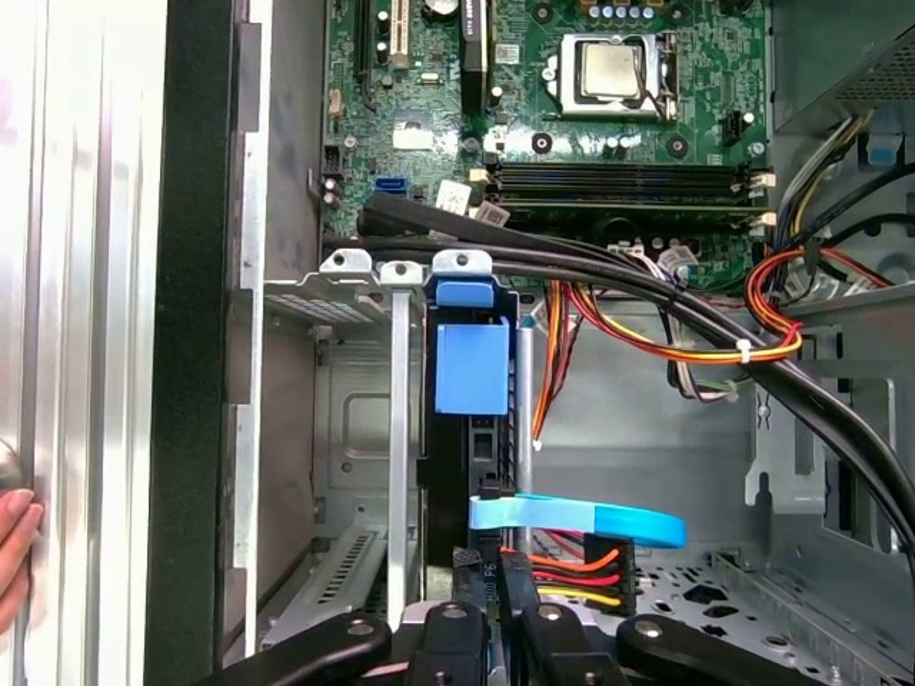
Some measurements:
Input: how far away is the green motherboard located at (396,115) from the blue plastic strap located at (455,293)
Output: The actual distance between the blue plastic strap located at (455,293) and the green motherboard located at (396,115) is close to 7.6 inches.
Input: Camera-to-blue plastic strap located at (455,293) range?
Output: The blue plastic strap located at (455,293) has a depth from the camera of 6.4 inches.
